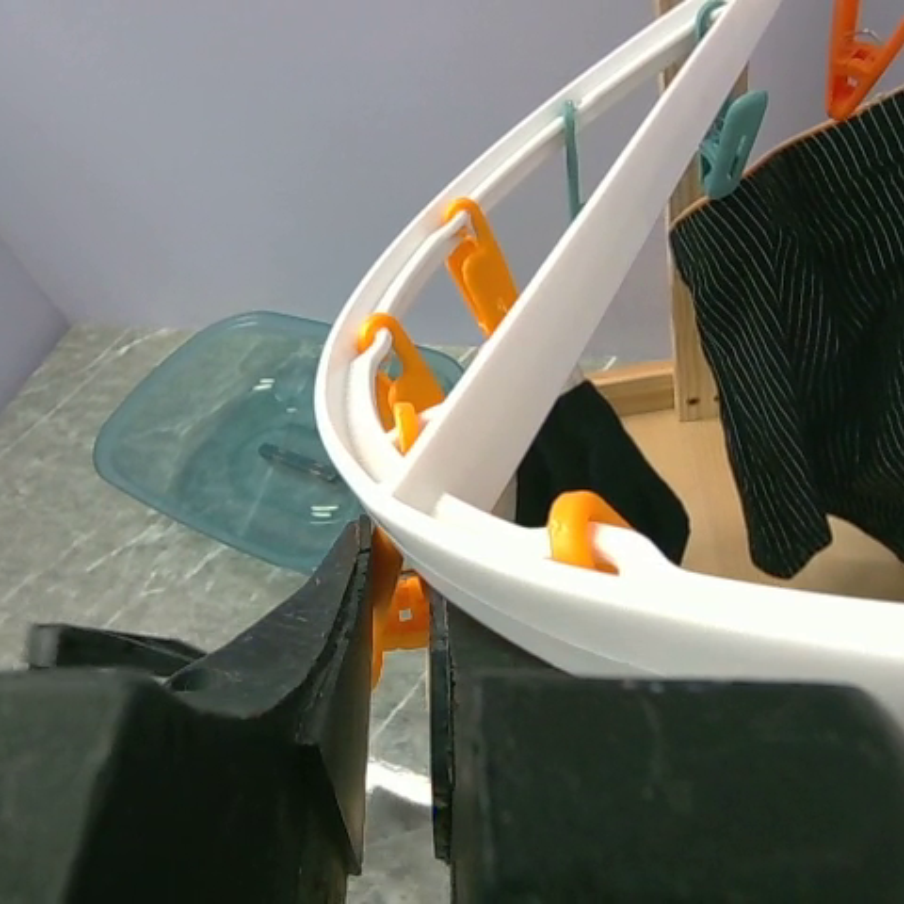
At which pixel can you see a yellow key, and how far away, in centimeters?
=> I don't see any yellow key in this image.
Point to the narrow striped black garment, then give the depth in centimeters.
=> (833, 339), 35.5 centimeters
